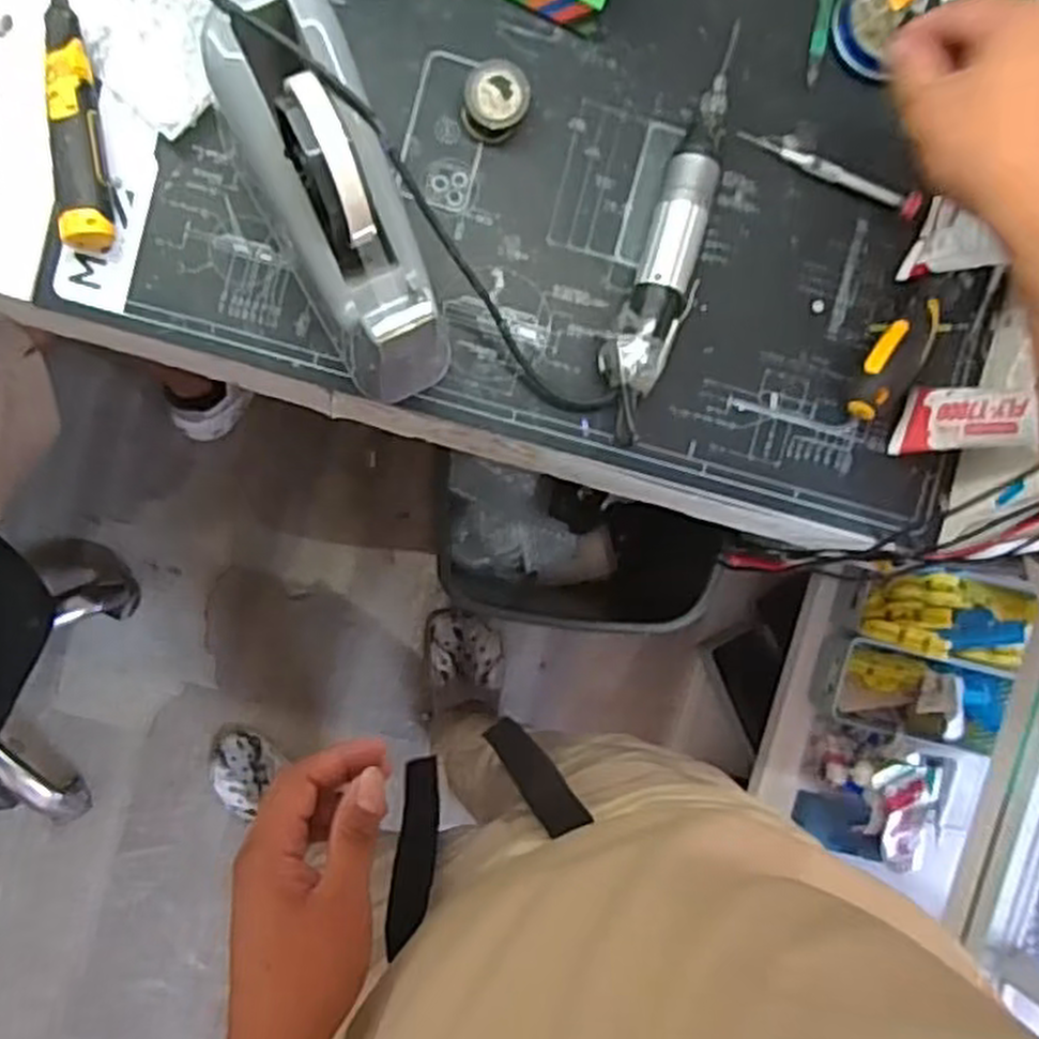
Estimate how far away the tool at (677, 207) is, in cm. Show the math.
Edges: (738, 22), (607, 388)
Real span parallel to the image plane ≈ 24.4 cm
Span in the image = sqrt((738 - 607)^2 + (388 - 22)^2) = 389 px
Focal length ≈ 840 px
Depth = focal length * real span / span in the image = 840 * 24.4 / 389 = 52.7 cm
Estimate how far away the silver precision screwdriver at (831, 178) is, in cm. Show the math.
Edges: (739, 131), (920, 211)
Real span parallel to the image plane ≈ 12.8 cm
Span in the image = sqrt((920 - 739)^2 + (211 - 131)^2) = 198 px
Depth = focal length * real span / span in the image = 840 * 12.8 / 198 = 54.3 cm
